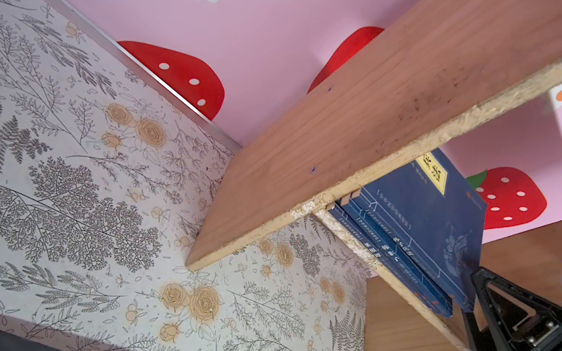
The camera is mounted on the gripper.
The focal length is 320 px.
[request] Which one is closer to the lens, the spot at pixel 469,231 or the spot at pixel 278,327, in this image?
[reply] the spot at pixel 469,231
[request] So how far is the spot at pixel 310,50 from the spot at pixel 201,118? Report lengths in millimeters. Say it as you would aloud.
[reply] one hundred ninety-eight millimetres
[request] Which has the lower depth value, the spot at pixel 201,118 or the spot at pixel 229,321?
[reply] the spot at pixel 229,321
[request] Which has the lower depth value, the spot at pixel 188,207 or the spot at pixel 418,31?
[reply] the spot at pixel 418,31
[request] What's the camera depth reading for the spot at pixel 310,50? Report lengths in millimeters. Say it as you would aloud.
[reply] four hundred sixty-three millimetres
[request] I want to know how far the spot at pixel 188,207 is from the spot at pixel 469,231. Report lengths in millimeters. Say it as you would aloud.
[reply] three hundred forty-seven millimetres
